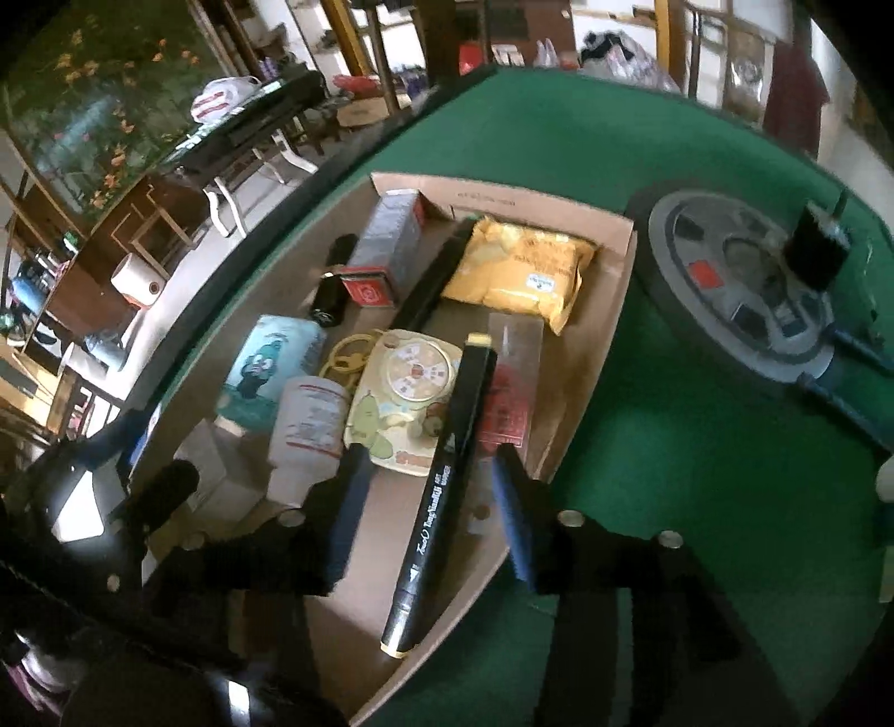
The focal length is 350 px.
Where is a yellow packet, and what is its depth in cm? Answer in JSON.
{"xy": [520, 274], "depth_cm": 16.7}
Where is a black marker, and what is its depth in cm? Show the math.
Location: (442, 492)
Edges: (423, 491), (461, 502)
Span in pixels = sqrt((461 - 423)^2 + (502 - 491)^2) = 40 px
True span: about 1.5 cm
Depth = focal length * true span / span in pixels = 350 * 1.5 / 40 = 13.1 cm
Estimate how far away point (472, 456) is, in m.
0.134
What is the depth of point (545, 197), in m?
0.179
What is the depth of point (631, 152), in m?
0.248
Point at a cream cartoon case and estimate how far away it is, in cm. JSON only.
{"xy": [403, 397], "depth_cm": 14.8}
